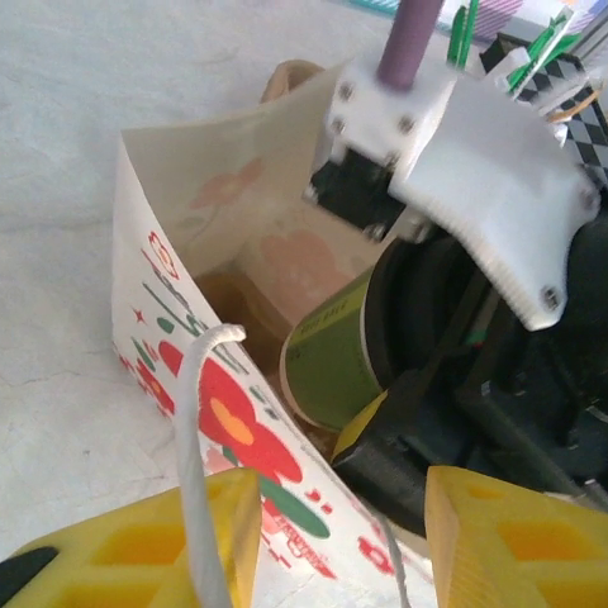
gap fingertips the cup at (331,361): 4 inches
